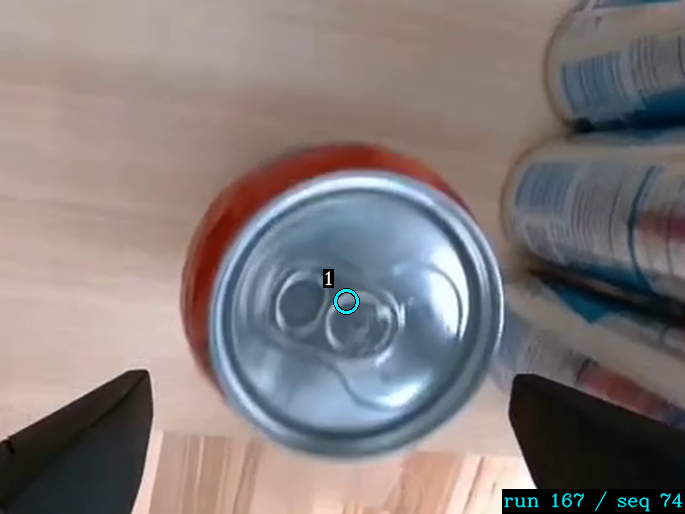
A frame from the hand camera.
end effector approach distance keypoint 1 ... 21 mm
